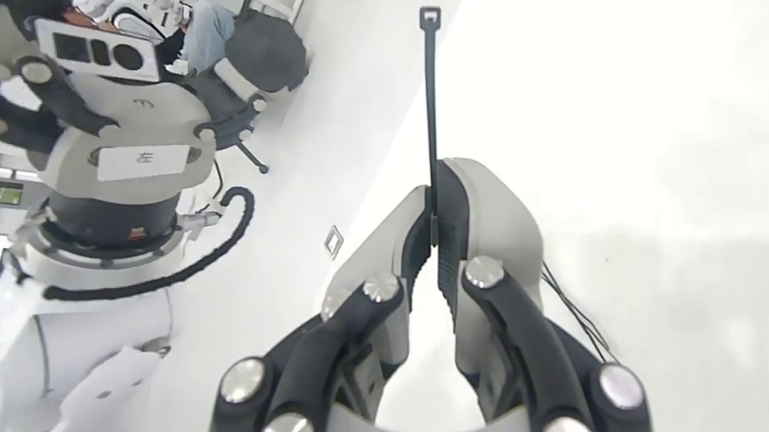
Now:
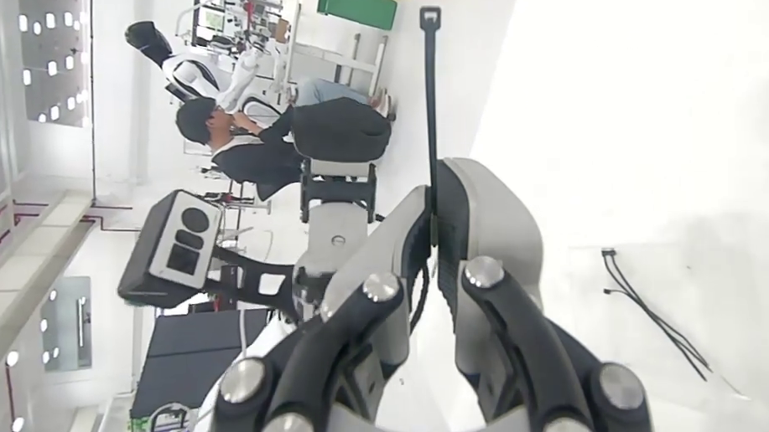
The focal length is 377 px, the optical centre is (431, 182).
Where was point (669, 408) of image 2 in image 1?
hidden
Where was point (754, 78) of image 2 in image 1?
[692, 94]
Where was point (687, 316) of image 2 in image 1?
[597, 302]
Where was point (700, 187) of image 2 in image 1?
[629, 187]
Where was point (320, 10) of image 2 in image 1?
out of view
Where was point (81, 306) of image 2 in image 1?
out of view
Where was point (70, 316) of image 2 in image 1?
out of view
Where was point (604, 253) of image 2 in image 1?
hidden
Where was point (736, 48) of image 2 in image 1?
[682, 63]
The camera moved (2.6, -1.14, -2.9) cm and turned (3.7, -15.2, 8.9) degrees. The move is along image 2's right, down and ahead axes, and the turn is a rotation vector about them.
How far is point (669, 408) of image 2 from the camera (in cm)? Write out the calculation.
In image 1: hidden, so can't triangulate
Estimated depth ≈ 25.1 cm
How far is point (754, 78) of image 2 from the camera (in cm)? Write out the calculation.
In image 1: (692, 94)
Lens distortion: small
With the camera's turn undone = (692, 94) rotated by (-3.7, 15.2, -8.9) degrees = (849, 42)
Parallax in x = 849 - 754 = 95 px
Pixels from centre = 849 - 431 = 418 px
Depth = (focal length * move right - pixels from centre * move ahead) / parallax = (377 * 2.6 - 418 * (-2.9)) / 95 = (980.2 - (-1212.2)) / 95 = 2192.4 / 95 = 23.1 cm
